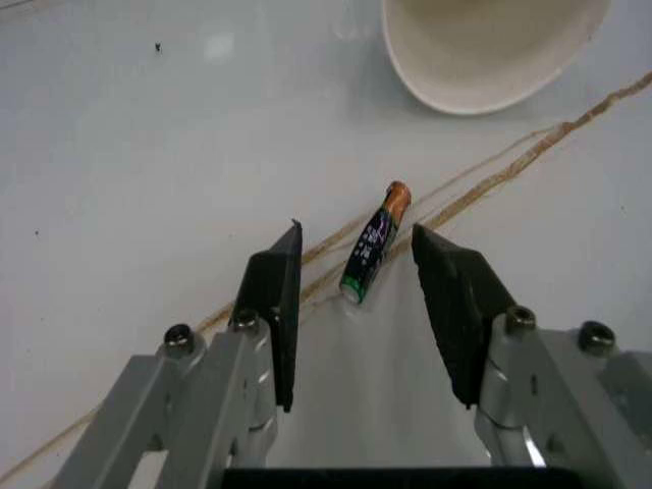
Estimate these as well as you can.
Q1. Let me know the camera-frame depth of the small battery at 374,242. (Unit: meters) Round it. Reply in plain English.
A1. From where the picture was taken, the small battery at 374,242 is about 0.13 m away.

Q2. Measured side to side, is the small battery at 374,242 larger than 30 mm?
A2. Nope.

